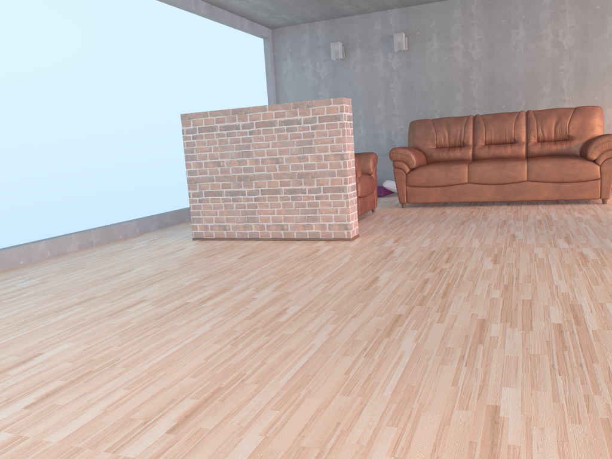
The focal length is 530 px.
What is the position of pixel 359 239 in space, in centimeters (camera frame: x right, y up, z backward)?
(41, -8, -403)

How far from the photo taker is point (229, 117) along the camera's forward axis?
420cm

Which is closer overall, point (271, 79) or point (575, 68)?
point (575, 68)

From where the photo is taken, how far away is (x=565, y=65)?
6.46 m

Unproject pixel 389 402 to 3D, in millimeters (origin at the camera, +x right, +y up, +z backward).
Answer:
(231, -480, -1471)

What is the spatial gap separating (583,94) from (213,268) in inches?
211

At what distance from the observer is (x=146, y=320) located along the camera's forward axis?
7.79ft

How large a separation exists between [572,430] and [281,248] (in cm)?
273

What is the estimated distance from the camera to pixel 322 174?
13.1 feet

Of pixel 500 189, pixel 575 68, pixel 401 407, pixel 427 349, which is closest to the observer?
pixel 401 407

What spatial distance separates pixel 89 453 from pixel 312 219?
9.50 feet

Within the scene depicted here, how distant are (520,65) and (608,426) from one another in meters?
6.25

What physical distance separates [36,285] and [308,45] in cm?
558

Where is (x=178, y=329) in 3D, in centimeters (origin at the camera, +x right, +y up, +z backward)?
(-53, -42, -221)

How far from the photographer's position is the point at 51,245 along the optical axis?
13.6 feet

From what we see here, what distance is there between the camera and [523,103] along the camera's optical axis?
22.0 feet

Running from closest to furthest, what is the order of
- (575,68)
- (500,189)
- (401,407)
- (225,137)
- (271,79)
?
1. (401,407)
2. (225,137)
3. (500,189)
4. (575,68)
5. (271,79)

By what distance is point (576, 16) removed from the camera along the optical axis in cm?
633

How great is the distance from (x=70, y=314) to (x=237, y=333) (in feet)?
3.13

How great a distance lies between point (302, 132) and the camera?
399 centimetres

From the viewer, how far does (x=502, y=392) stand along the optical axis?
1483mm

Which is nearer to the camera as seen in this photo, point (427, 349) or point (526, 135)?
point (427, 349)

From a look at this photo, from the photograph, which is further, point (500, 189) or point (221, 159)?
point (500, 189)
